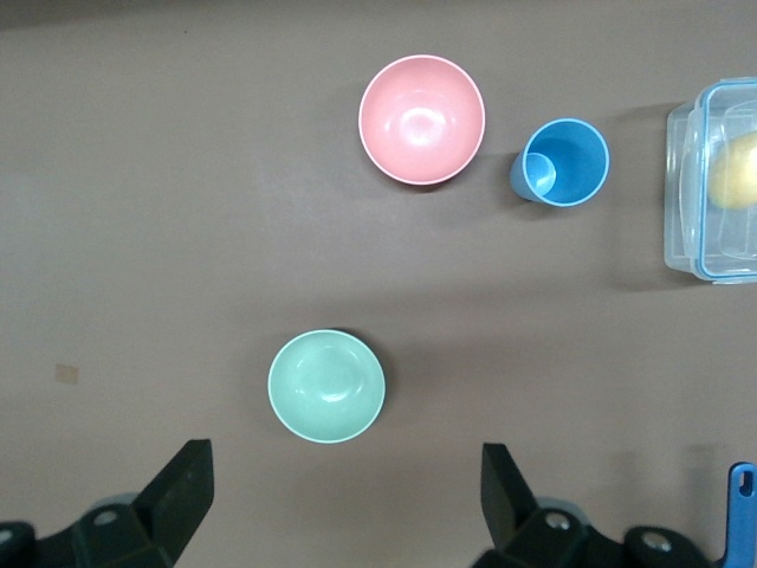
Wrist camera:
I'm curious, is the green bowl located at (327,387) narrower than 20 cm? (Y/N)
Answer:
Y
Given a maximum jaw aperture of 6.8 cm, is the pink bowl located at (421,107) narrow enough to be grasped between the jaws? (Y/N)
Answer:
N
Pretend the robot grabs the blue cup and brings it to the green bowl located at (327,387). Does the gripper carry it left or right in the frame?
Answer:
left
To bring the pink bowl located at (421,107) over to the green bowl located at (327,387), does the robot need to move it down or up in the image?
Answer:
down
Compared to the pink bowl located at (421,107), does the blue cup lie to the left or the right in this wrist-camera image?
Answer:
right
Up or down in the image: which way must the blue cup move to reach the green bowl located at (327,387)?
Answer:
down
